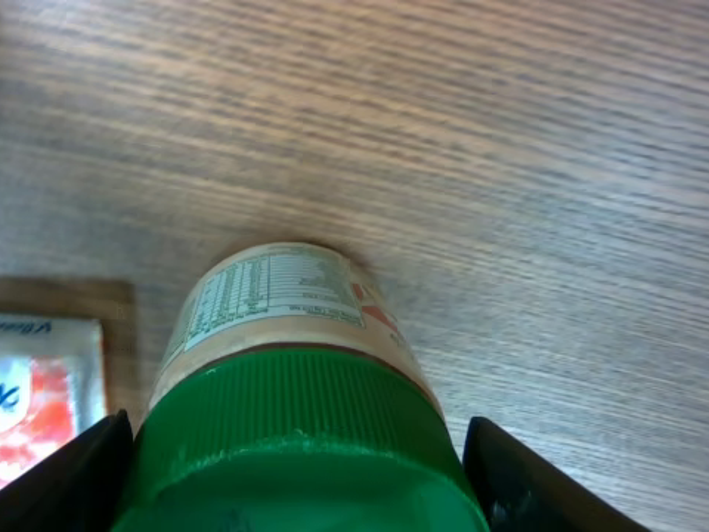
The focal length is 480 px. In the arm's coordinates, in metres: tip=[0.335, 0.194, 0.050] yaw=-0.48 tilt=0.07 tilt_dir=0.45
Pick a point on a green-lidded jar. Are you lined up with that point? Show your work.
Green-lidded jar: at (294, 438)
Where the gripper would land: (290, 304)
Gap right in the picture ≈ -0.001 m
Gap up in the picture ≈ 0.021 m (as if seen from straight overhead; perspective puts the point's pixel below the landing spot)
Picture right, in the arm's axes = (cos(yaw), sin(yaw)) = (cos(-0.48), sin(-0.48)) = (0.887, -0.462)
Picture up, in the arm's axes = (-sin(yaw), cos(yaw)) = (0.462, 0.887)
Move = gap right · picture right + gap up · picture up = -0.001 · (0.887, -0.462) + 0.021 · (0.462, 0.887) = (0.009, 0.019) m
Goal = tip + move = (0.335, 0.194) + (0.009, 0.019) = (0.344, 0.213) m
Length of the move = √(0.009² + 0.019²) = 0.021 m
Lined up (within 0.02 m)? 0.021 ≥ 0.02, so no
